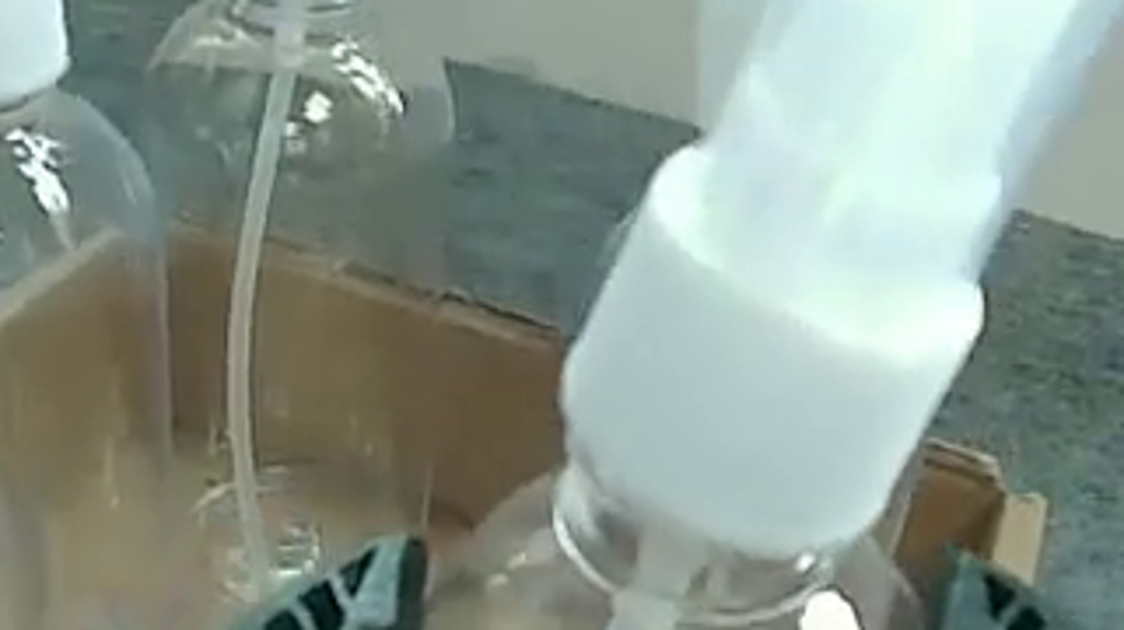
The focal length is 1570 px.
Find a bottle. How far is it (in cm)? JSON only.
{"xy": [295, 155], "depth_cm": 20.4}
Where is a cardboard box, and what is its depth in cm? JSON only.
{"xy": [477, 369], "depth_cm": 25.4}
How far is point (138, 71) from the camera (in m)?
0.39
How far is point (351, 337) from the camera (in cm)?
22.2
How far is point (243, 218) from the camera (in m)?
0.21
